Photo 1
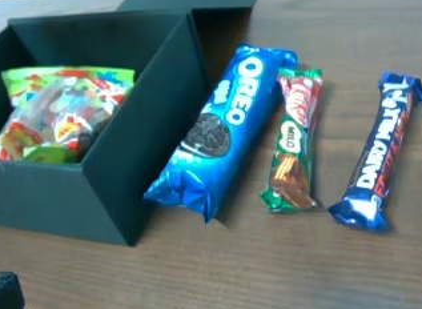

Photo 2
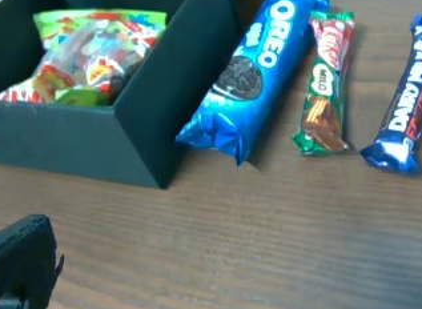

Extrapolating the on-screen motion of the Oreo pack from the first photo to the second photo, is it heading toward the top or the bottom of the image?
the top

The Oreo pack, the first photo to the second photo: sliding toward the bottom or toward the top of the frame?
toward the top

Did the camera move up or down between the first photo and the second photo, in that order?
down

